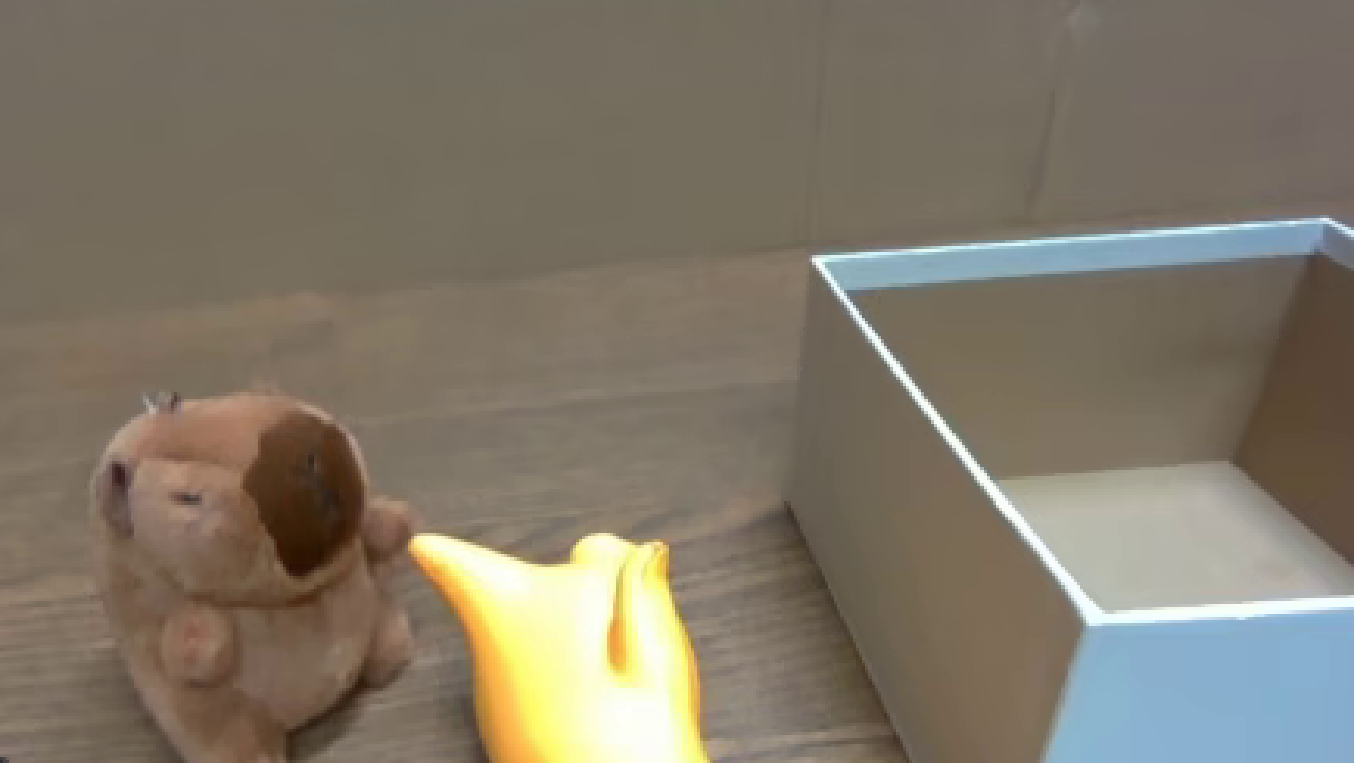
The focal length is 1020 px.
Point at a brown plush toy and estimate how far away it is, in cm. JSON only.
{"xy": [253, 540], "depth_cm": 25.9}
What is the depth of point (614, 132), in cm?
57.0
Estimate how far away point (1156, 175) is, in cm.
62.4
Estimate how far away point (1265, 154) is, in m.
0.625
